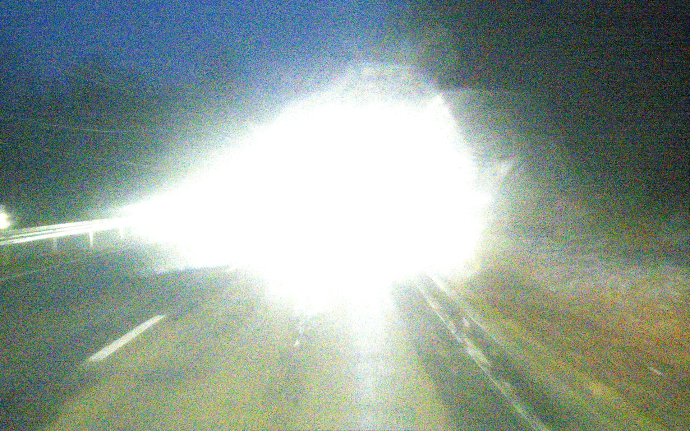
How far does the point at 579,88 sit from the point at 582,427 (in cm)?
3145

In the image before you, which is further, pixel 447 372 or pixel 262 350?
pixel 262 350

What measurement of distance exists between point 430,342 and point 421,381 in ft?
9.21

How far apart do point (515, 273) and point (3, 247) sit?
10.3m

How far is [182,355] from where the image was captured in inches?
466

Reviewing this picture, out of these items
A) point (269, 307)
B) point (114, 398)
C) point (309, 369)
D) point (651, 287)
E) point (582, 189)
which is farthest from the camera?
point (582, 189)

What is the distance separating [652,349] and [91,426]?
5.14 metres

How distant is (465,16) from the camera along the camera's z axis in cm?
3618

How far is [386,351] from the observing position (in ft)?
39.2

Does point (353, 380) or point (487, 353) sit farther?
point (487, 353)

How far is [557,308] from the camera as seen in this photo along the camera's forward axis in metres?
14.7

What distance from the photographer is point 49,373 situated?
34.7 feet

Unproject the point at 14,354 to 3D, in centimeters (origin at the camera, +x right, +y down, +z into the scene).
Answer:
(-317, 138, 1188)

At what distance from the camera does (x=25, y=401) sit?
30.1ft

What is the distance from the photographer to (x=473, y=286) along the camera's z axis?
1825 cm

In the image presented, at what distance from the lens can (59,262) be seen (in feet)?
82.0

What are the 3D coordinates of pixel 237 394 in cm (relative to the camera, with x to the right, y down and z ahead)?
(-82, 141, 952)

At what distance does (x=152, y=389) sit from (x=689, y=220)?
566 inches

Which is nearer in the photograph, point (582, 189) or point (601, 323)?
point (601, 323)

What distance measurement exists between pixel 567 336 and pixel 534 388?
2.26 metres

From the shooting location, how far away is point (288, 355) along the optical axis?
11.8 m

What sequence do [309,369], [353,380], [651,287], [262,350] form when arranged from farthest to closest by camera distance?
[651,287], [262,350], [309,369], [353,380]

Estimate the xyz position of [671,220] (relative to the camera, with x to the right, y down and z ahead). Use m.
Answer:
(6.05, 0.18, 22.67)
